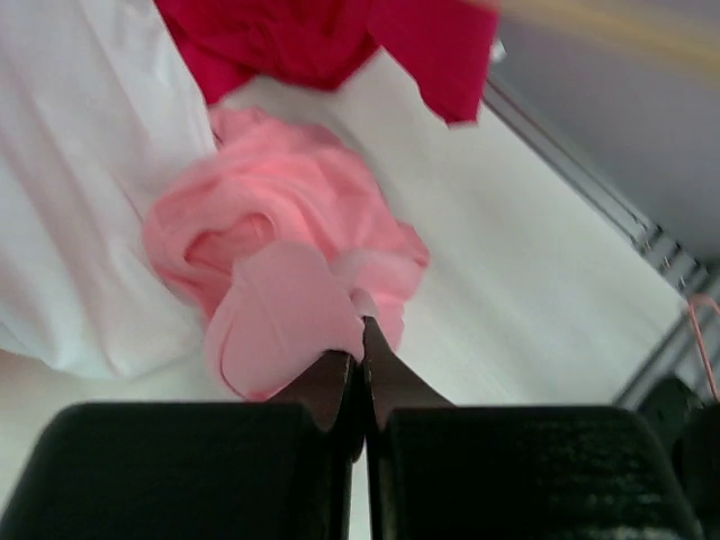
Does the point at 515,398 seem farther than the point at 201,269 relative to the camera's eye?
Yes

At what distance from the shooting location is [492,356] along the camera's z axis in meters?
0.424

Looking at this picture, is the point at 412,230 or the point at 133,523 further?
the point at 412,230

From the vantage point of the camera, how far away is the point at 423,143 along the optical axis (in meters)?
0.516

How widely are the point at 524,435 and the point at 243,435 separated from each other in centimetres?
2.1

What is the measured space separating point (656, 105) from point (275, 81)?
1.458 feet

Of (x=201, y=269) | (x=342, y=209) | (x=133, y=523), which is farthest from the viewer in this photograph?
(x=342, y=209)

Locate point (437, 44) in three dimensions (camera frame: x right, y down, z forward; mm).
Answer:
(51, -160, 306)

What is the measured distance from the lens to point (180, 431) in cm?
3.3

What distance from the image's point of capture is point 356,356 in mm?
109

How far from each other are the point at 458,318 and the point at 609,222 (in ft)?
0.808

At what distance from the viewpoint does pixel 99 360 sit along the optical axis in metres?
0.302

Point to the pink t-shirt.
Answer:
(281, 242)

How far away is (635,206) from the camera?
559 mm

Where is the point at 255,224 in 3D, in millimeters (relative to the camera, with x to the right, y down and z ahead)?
(-85, -39, 346)

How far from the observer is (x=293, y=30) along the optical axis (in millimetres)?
473

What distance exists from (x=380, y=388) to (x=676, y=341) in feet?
1.647

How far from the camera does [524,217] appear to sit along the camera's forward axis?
498mm
